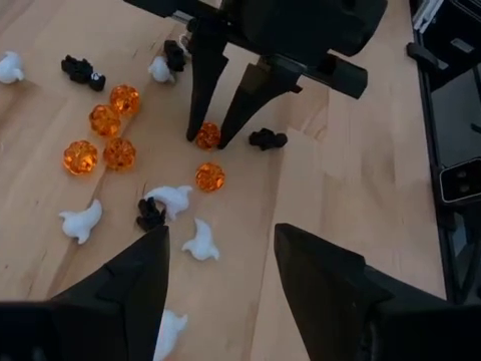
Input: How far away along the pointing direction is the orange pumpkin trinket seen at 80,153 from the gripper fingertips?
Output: 117mm
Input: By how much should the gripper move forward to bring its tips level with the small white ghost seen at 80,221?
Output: 88mm
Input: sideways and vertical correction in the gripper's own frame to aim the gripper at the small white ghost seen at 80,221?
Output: 84mm to the left / 37mm down
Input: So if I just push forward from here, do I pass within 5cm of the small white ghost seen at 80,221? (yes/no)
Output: no
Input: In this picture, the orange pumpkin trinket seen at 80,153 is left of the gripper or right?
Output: left
